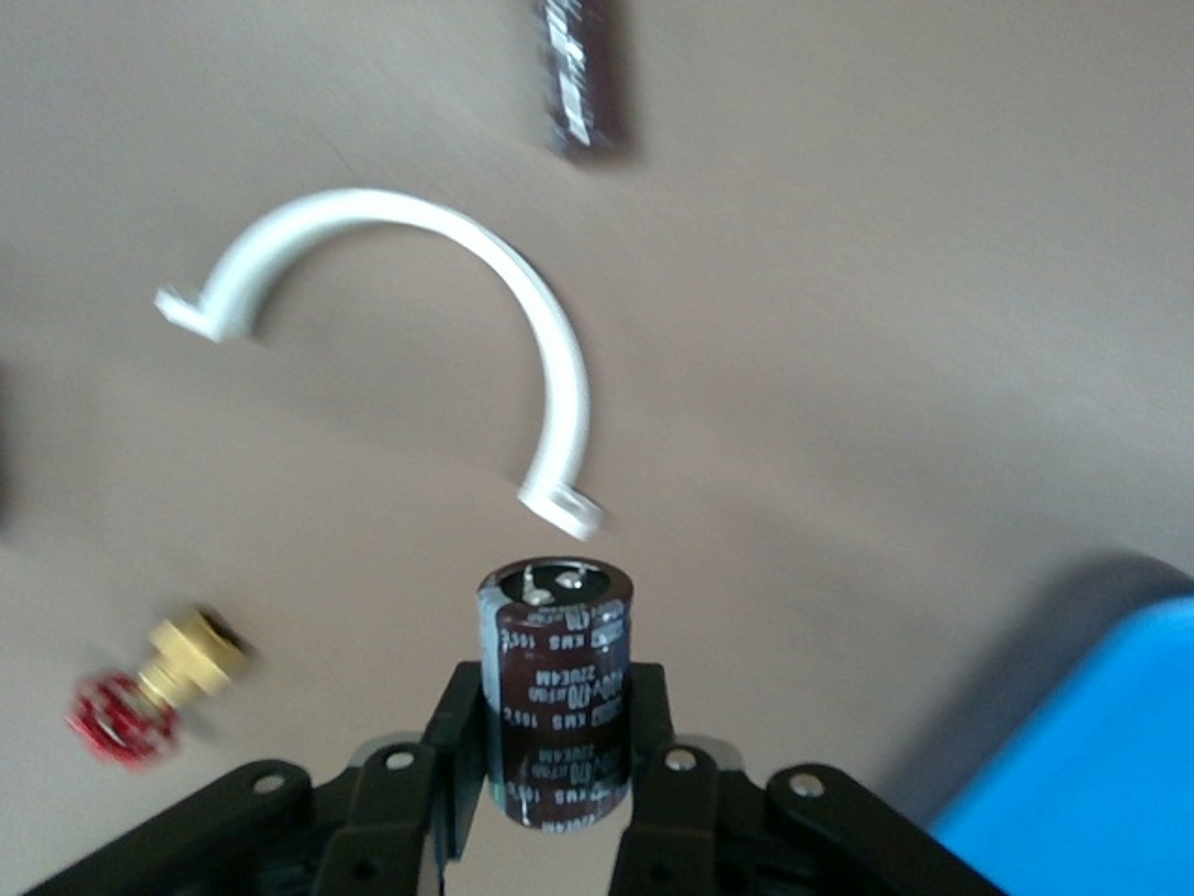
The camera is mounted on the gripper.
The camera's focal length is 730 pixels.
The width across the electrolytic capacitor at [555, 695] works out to 27 millimetres.
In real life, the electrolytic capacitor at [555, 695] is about 52 millimetres long.
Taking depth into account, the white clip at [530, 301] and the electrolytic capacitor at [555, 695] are 179 millimetres apart.
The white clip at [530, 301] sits 276 millimetres from the camera.
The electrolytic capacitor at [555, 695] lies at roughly 131 millimetres from the camera.
